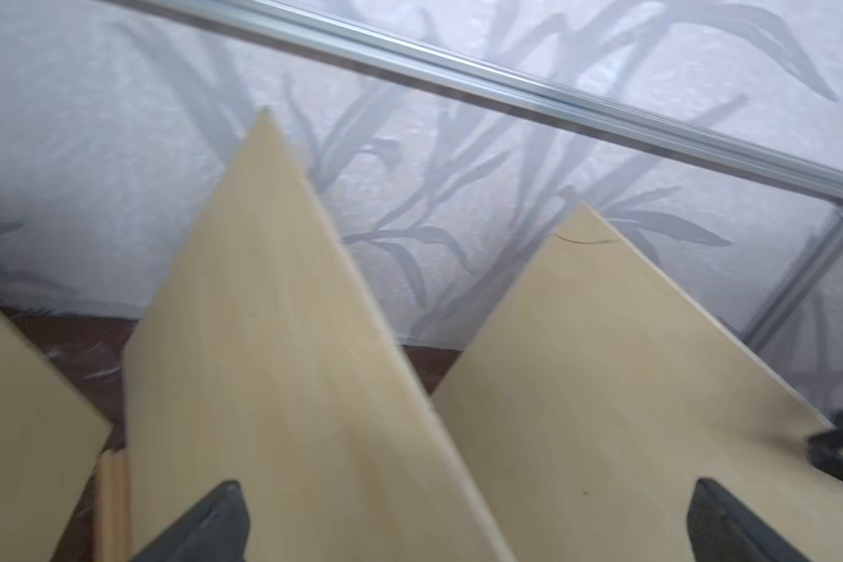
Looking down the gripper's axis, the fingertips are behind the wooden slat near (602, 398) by 22.9 centimeters.
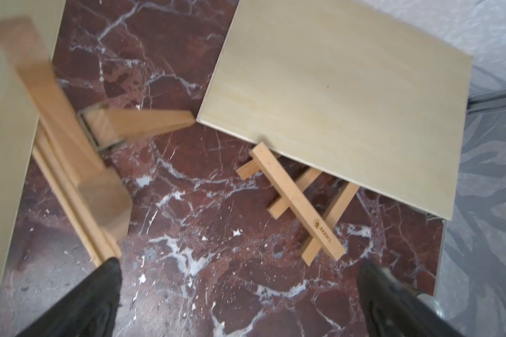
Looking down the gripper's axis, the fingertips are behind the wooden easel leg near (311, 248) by 18.8 centimeters.
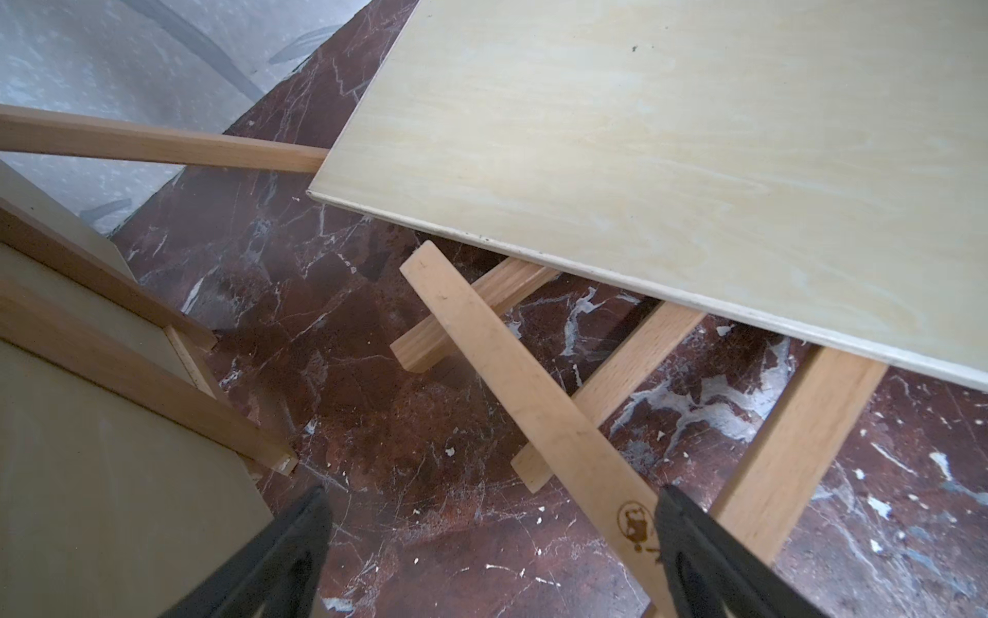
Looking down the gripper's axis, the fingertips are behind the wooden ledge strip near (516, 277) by 11.3 centimeters.
